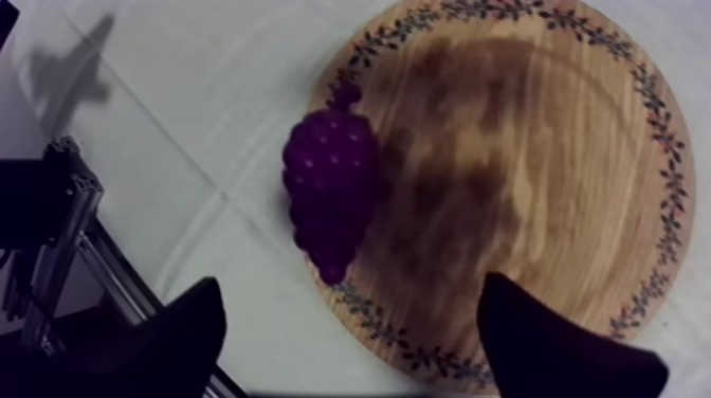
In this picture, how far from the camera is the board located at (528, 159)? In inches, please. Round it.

The board located at (528, 159) has a depth from the camera of 11 in.

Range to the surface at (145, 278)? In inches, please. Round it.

From the lens, the surface at (145, 278) is about 14 in away.

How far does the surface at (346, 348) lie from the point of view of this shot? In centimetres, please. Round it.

Seen from the camera, the surface at (346, 348) lies at a depth of 30 cm.

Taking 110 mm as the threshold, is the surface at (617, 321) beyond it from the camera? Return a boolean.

True

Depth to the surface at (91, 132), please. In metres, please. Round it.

From the lens, the surface at (91, 132) is about 0.36 m away.

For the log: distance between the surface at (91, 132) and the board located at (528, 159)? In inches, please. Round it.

The segment joining the surface at (91, 132) and the board located at (528, 159) has a length of 16 in.

